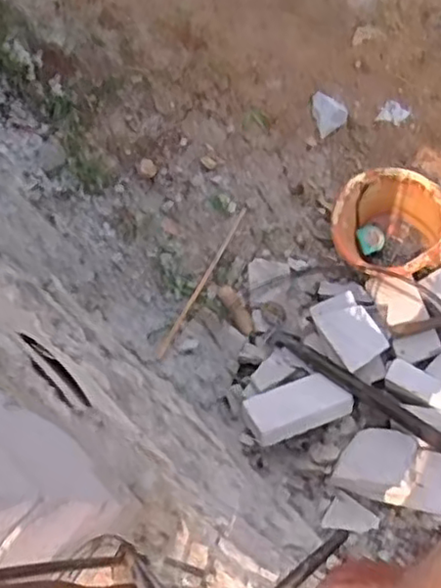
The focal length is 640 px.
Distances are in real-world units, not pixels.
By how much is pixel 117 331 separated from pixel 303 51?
889mm

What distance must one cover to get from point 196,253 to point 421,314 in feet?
1.862

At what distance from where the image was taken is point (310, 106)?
1.658 metres

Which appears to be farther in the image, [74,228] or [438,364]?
[74,228]

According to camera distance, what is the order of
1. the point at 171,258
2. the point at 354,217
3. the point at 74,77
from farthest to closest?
the point at 74,77
the point at 171,258
the point at 354,217

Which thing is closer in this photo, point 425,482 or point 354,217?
point 425,482

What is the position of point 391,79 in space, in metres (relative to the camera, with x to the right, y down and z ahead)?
(0.466, -0.584, 1.641)

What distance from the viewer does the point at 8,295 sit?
3.388ft

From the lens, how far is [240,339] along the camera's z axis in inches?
57.93

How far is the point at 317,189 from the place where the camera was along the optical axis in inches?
62.96

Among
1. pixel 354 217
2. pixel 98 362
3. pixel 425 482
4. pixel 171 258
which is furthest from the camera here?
pixel 171 258

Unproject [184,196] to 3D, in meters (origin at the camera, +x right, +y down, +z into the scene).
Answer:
(-0.093, -0.260, 1.690)

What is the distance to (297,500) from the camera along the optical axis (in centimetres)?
130.1

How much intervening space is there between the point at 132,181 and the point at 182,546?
3.969 ft

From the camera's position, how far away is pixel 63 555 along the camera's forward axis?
20.37 inches

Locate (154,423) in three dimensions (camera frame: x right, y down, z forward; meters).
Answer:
(-0.087, 0.175, 0.981)

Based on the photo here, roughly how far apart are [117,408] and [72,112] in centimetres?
112.2

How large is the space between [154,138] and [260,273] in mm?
508

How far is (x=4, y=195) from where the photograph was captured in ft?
5.316

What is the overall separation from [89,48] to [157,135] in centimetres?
35.7

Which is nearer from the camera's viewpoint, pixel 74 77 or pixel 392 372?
pixel 392 372

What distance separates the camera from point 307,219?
1.593 m

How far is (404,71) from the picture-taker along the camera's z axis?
5.315ft
